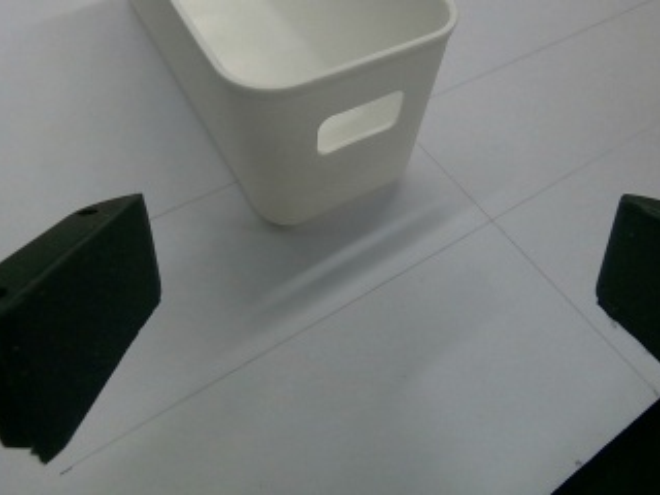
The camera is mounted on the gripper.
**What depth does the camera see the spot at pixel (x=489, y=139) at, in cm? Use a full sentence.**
Relative to the camera, the spot at pixel (x=489, y=139) sits at a depth of 26.4 centimetres.

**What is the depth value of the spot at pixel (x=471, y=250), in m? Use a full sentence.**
The spot at pixel (x=471, y=250) lies at roughly 0.223 metres from the camera.

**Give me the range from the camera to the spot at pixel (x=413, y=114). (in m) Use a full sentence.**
The z-distance from the camera to the spot at pixel (x=413, y=114) is 0.196 metres.

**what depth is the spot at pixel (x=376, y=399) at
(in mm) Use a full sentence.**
In this image, the depth of the spot at pixel (x=376, y=399) is roughly 185 millimetres.

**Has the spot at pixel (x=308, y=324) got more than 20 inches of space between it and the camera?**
no

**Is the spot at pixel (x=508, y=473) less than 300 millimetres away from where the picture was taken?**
yes

